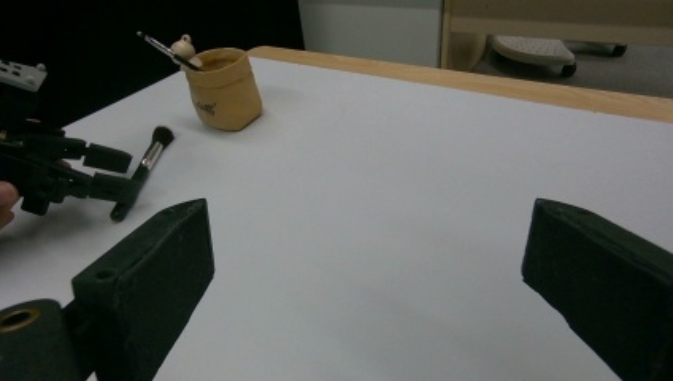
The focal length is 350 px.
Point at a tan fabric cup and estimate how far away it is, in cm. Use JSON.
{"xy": [223, 86], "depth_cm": 38.0}
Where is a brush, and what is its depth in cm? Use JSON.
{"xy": [162, 135], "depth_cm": 41.1}
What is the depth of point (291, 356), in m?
0.21
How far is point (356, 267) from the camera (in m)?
0.25
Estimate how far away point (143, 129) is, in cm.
45.4
